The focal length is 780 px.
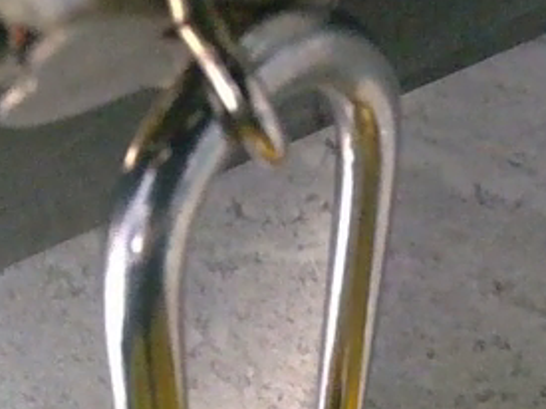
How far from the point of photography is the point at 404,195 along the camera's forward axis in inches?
3.62

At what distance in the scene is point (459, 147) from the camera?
3.56 inches

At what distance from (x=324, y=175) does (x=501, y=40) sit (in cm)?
2.5

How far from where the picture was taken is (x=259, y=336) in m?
0.10

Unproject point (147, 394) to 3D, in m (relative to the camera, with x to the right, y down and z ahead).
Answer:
(-0.008, 0.013, 0.051)

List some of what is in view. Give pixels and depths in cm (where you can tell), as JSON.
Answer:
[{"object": "blurred key", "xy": [98, 54]}, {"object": "padlock", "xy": [136, 324], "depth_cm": 4.9}]

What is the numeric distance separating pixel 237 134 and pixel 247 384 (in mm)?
55

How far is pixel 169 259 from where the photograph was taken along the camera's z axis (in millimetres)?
50

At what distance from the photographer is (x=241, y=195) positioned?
97 mm

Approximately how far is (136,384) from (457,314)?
0.163 ft

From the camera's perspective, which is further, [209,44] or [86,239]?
[86,239]

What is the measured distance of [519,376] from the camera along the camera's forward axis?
8.8cm

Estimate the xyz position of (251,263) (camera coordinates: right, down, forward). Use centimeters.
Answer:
(-0.3, 0.7, 9.7)

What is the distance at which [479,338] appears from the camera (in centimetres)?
8.9

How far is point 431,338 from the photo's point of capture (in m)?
0.09
